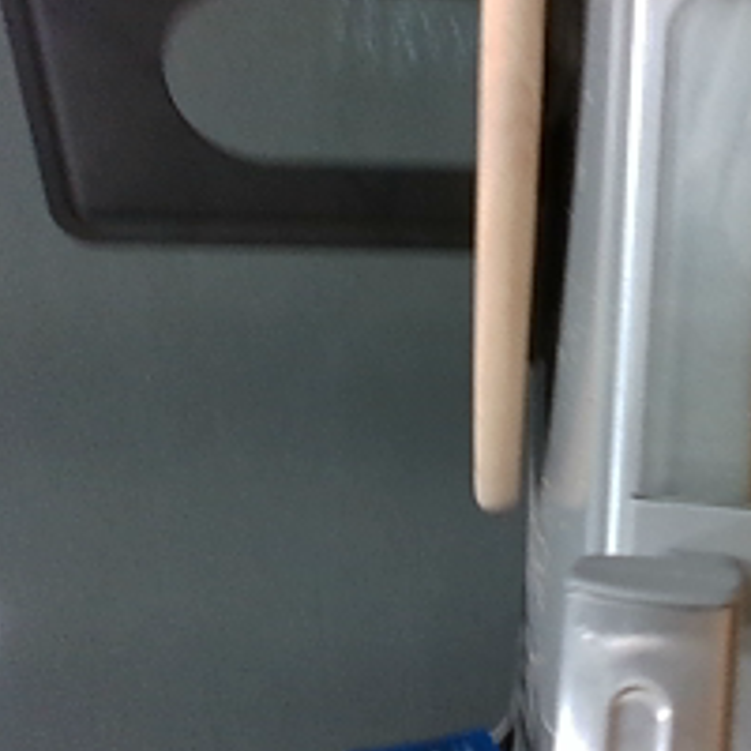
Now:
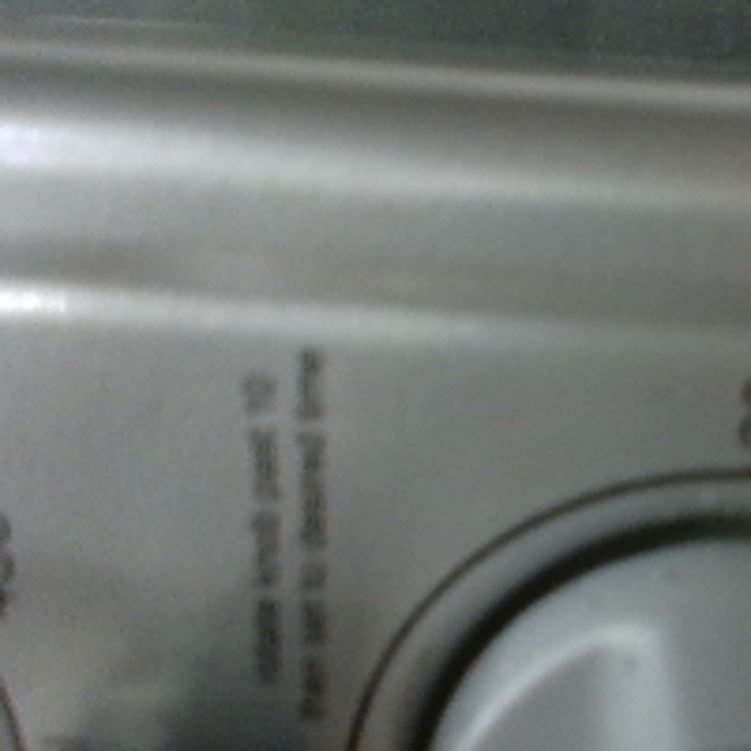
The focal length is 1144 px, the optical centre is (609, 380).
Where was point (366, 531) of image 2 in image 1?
out of view
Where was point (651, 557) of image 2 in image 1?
out of view
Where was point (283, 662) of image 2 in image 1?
out of view
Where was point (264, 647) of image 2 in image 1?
out of view
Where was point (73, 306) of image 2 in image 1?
out of view
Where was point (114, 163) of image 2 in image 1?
out of view
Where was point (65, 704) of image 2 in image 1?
out of view
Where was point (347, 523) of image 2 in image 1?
out of view
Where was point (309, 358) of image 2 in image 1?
out of view
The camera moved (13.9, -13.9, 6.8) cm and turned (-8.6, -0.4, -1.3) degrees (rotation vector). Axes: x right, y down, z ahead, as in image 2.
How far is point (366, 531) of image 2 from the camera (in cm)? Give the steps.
Same point in image 1: out of view, so can't triangulate
Depth by eye ≈ 6.0 cm
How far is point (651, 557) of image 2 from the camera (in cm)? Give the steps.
Same point in image 1: out of view, so can't triangulate
Depth by eye ≈ 6.2 cm
